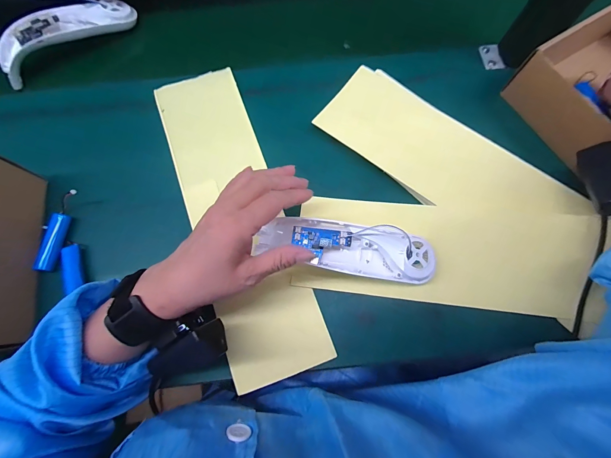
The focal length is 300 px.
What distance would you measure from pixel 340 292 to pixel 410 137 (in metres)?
0.210

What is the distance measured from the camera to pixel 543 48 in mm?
333

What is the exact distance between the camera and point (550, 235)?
324 mm

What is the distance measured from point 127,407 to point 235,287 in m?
0.171

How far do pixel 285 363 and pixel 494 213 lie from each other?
29.2 centimetres

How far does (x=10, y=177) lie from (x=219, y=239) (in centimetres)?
28.4

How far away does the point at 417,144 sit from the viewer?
1.201ft

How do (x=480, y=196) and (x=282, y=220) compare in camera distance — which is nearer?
(x=282, y=220)

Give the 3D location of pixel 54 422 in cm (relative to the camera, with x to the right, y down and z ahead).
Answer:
(-19.5, 15.0, 23.1)

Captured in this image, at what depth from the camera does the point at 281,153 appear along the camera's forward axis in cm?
37.2

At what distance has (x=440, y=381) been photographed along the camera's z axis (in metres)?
0.270

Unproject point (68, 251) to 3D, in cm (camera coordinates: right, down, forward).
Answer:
(-26.7, 2.5, 33.4)

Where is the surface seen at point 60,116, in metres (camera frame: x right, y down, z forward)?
(-0.348, -0.160, 0.423)

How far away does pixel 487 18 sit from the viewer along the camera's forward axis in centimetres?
47.8

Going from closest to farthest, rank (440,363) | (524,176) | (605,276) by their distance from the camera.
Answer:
(605,276) → (440,363) → (524,176)

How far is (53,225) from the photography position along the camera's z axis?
347 millimetres

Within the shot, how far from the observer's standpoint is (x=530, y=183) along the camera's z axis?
1.109 ft

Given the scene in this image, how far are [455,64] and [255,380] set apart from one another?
47.8cm

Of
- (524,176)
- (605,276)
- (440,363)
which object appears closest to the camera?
(605,276)

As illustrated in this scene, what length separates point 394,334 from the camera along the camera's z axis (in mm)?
315

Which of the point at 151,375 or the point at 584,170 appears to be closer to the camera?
the point at 151,375

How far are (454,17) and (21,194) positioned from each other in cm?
66.2

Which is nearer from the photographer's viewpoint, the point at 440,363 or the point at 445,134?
the point at 440,363
